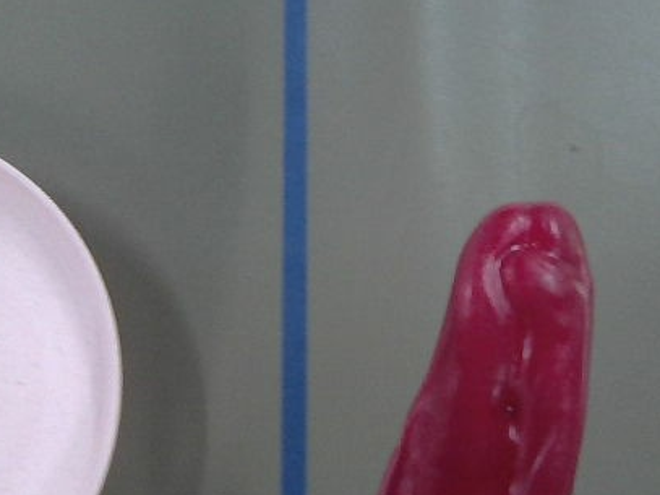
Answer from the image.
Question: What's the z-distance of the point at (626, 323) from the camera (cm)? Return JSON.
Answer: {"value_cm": 30.6}

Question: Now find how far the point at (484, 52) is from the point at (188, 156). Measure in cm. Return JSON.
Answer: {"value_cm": 13.5}

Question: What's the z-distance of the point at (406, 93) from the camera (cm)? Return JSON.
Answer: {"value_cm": 32.3}

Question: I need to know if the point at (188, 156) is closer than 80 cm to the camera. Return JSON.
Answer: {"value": true}

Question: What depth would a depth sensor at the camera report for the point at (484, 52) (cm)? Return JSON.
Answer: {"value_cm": 32.7}

